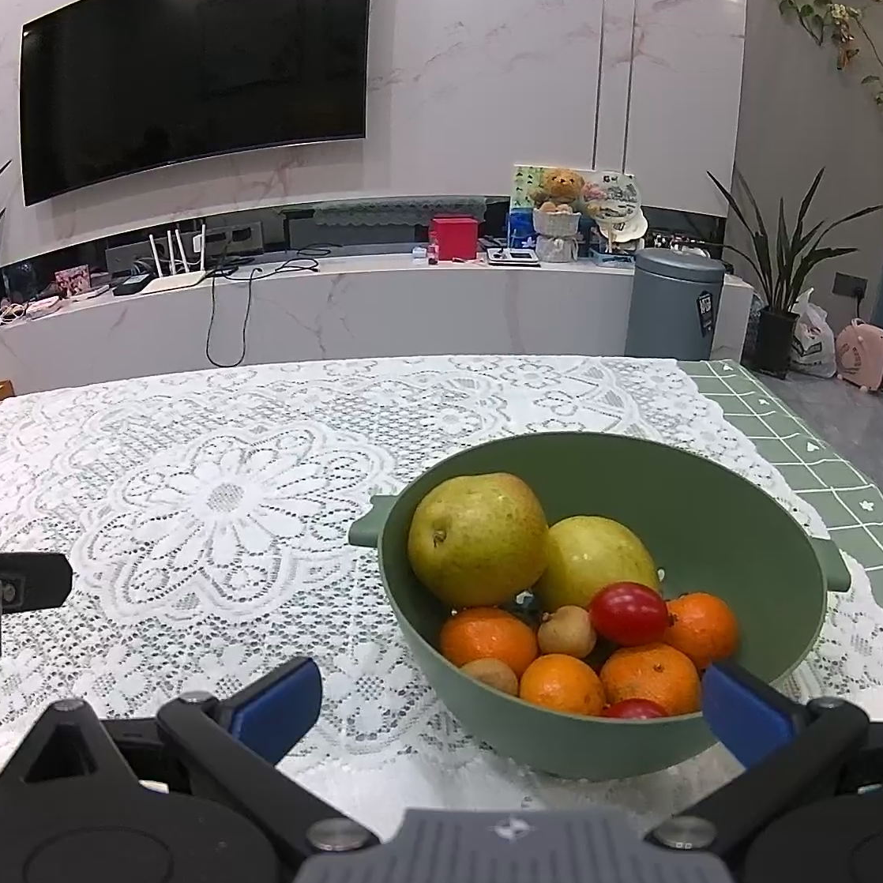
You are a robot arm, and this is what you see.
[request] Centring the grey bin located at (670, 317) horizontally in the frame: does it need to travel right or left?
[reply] Left
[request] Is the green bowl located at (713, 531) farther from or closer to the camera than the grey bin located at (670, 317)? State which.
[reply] Closer
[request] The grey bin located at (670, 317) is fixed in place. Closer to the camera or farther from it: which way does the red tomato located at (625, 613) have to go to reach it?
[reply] Farther
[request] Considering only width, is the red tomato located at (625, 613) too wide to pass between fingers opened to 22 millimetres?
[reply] Yes
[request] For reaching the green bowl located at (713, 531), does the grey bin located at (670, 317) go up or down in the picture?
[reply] Down
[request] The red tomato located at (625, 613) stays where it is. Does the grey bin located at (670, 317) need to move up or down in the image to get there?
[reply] Down
